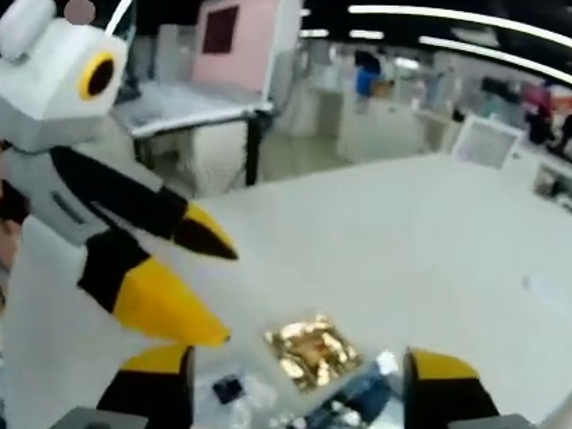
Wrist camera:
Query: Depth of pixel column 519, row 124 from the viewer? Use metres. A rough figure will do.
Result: Measured from the camera, pixel column 519, row 124 is 2.80 metres away.
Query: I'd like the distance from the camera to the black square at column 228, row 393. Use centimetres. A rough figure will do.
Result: In this image, the depth of the black square at column 228, row 393 is roughly 19 centimetres.
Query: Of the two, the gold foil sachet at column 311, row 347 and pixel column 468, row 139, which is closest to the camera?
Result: Depth-wise, of the gold foil sachet at column 311, row 347 and pixel column 468, row 139, the nearer is the gold foil sachet at column 311, row 347.
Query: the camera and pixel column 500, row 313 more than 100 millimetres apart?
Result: Yes
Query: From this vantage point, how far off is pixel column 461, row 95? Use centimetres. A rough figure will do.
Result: Relative to the camera, pixel column 461, row 95 sits at a depth of 338 centimetres.
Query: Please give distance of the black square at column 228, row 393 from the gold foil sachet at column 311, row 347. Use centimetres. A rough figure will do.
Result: The estimated distance from the gold foil sachet at column 311, row 347 to the black square at column 228, row 393 is 8 centimetres.
